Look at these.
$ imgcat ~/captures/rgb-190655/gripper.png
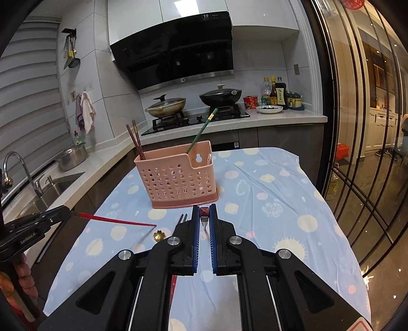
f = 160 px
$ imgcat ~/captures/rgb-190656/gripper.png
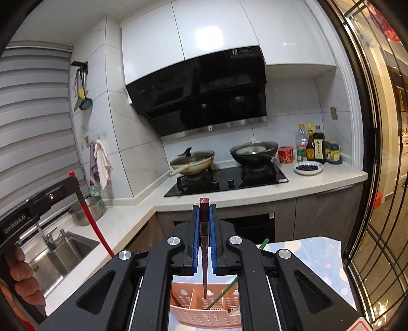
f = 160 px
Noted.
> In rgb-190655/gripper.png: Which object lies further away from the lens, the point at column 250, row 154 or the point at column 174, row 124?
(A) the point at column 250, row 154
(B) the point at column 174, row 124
B
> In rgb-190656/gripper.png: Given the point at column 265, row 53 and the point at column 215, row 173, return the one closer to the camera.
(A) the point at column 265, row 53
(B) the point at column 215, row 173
A
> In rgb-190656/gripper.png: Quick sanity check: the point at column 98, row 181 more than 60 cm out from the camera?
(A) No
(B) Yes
B
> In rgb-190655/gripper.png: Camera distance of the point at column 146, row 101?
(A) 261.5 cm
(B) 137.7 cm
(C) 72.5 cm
B
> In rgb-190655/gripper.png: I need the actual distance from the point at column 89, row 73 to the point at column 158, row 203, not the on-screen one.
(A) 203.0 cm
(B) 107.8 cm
B
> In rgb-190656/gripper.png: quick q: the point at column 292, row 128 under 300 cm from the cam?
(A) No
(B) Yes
B
